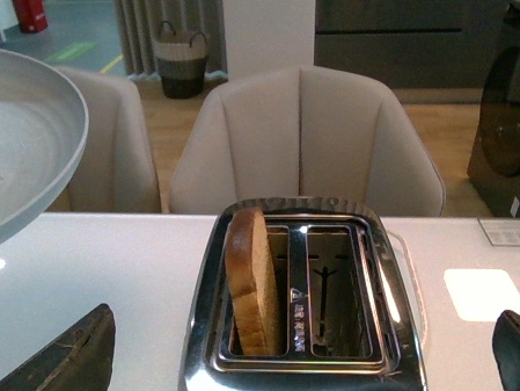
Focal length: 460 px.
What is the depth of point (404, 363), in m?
0.285
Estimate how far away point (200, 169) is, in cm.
85.2
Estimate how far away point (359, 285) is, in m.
0.349
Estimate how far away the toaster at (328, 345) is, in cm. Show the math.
True size ~ 15.4 cm
Opposite edges: (184, 345), (419, 345)
Size in pixels = 419 - 184 = 235 px
Distance = focal length * true size / size in pixels = 460 * 15.4 / 235 = 30.1 cm
